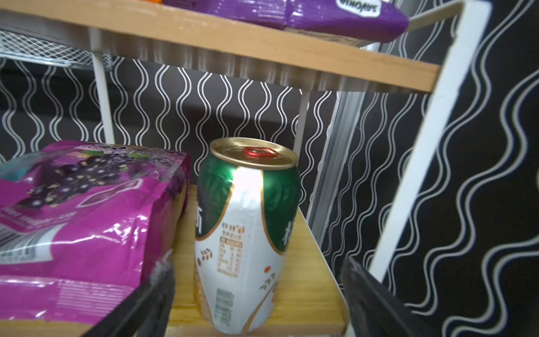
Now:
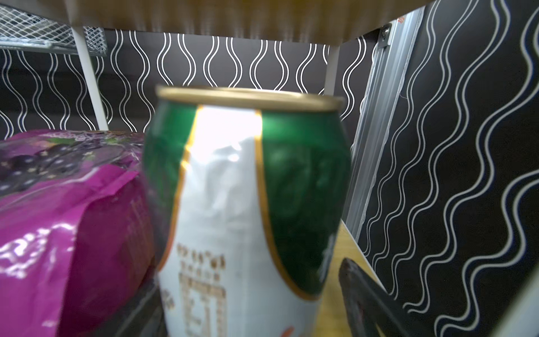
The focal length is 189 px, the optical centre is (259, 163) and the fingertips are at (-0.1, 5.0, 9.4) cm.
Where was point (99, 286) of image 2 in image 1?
[153, 254]
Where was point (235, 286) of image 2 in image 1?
[247, 241]
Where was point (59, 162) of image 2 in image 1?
[101, 172]
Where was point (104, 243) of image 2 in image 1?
[156, 228]
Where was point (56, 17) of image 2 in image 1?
[79, 47]
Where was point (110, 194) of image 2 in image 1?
[158, 197]
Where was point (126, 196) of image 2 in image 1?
[164, 199]
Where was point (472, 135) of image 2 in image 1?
[396, 163]
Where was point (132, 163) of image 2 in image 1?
[162, 176]
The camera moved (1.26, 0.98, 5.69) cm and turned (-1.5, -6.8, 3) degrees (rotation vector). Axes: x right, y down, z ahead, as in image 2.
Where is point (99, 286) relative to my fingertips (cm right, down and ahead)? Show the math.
Same point in image 1: (153, 254)
Lens distortion: small
Without the rotation = (153, 254) rotated by (1.5, 6.8, -3) degrees = (186, 248)
Shift in x = 186 - 99 = 87 px
Pixels from centre = 186 - 259 = -73 px
Depth = (focal length * move right - pixels from centre * move ahead) / shift = (189 * 1.26 - (-73) * 5.69) / 87 = (238.14 - (-415.37)) / 87 = 653.51 / 87 = 7.5 cm
Right of the camera ~ -6.4 cm
Down from the camera ~ 4.6 cm
From the fingertips = (right, down, depth) - fingertips = (-6.4, 4.6, 7.5) - (-0.1, 5.0, 9.4) = (-6.3, -0.4, -1.9) cm
Would closing now pinch that exact spot? no
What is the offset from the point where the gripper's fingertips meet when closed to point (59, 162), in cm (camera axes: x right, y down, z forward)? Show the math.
Same point in image 1: (101, 172)
Lens distortion: small
Without the rotation = (101, 172) rotated by (1.5, 6.8, -3) degrees = (136, 173)
Shift in x = 136 - 59 = 77 px
Pixels from centre = 136 - 259 = -123 px
Depth = (focal length * move right - pixels from centre * move ahead) / shift = (189 * 1.26 - (-123) * 5.69) / 77 = (238.14 - (-699.87)) / 77 = 938.01 / 77 = 12.2 cm
Right of the camera = (x - centre x) * depth / focal length = (59 - 259) * 12.2 / 189 = -12.9 cm
Down from the camera = (y - centre y) * depth / focal length = (162 - 163) * 12.2 / 189 = -0.1 cm
From the fingertips = (right, down, depth) - fingertips = (-12.9, -0.1, 12.2) - (-0.1, 5.0, 9.4) = (-12.8, -5.1, 2.8) cm
Would closing now pinch that exact spot? no
